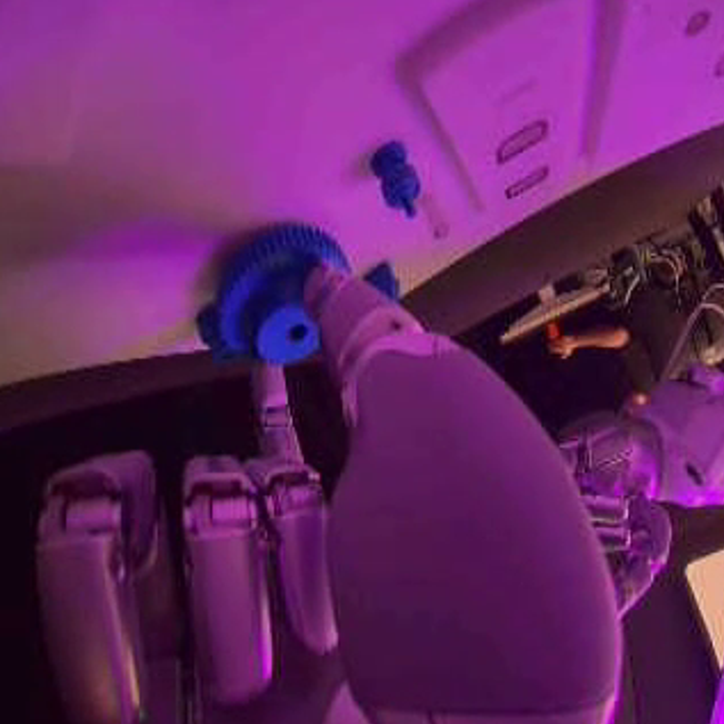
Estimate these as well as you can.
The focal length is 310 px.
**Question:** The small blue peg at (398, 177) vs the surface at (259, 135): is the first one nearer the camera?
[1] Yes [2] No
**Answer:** [2]

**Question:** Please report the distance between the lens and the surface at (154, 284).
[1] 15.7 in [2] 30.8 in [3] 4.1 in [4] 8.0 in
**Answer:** [3]

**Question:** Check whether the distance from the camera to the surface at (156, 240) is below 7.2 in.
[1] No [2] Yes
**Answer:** [2]

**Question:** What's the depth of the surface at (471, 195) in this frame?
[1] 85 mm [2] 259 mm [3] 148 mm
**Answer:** [3]

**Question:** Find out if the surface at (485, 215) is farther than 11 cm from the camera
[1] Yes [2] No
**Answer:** [1]

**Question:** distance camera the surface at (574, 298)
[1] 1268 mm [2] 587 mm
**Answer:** [1]

